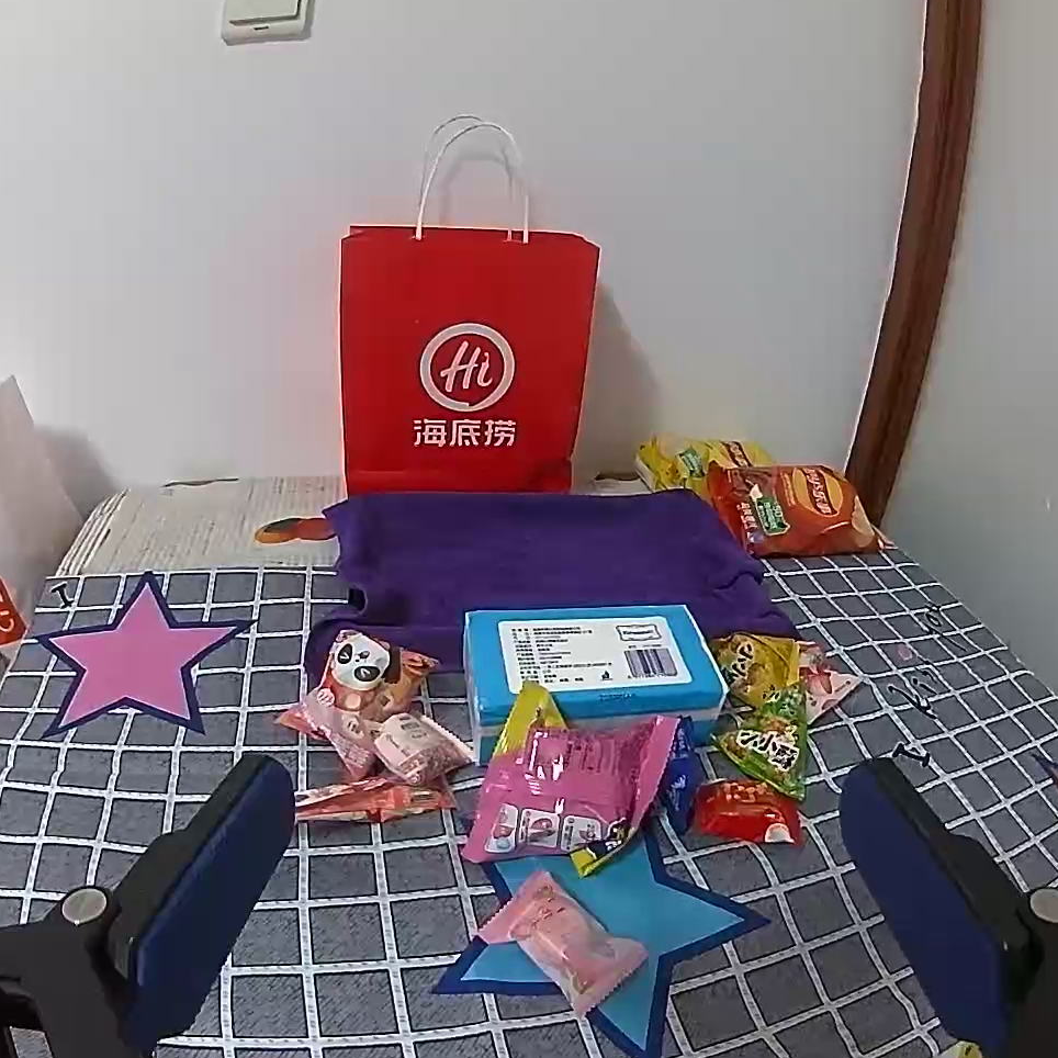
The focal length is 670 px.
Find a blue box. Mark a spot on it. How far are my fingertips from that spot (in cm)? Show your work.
Where the fingertips would meet: at (566, 745), depth ≈ 13.1 cm
Blue box: at (611, 663), depth ≈ 41.5 cm
Forward = object depth − fingertip depth = 41.5 − 13.1 = 28.4 cm
Right of the fingertips ≈ 2.7 cm
Down from the fingertips ≈ 2.3 cm
Straight-line distance = √(forward² + right² + down²) = √(28.4² + 2.7² + 2.3²) = 28.6 cm
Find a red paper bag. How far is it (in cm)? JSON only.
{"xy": [465, 331], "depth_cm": 55.9}
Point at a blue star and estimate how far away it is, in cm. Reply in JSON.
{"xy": [636, 901], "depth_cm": 33.0}
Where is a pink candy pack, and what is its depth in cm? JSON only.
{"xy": [563, 941], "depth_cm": 29.1}
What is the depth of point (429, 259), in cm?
51.6
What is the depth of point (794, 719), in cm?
40.7
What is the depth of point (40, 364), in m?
0.537
